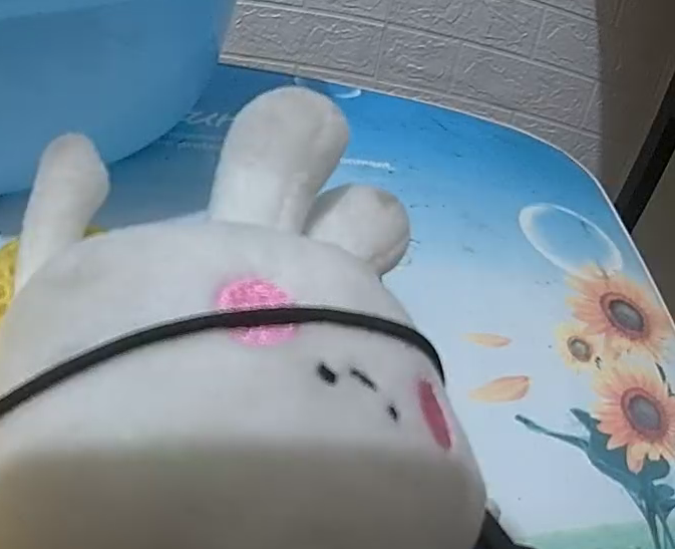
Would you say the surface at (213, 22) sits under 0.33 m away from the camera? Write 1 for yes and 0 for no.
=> 1
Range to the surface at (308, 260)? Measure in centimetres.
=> About 8.2 cm.
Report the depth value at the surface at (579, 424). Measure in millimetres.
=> About 164 mm.
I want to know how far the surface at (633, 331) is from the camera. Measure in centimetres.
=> About 20.5 cm.
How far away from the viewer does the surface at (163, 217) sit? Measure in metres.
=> About 0.191 m.
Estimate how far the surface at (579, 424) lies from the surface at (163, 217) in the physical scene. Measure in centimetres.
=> About 14.2 cm.
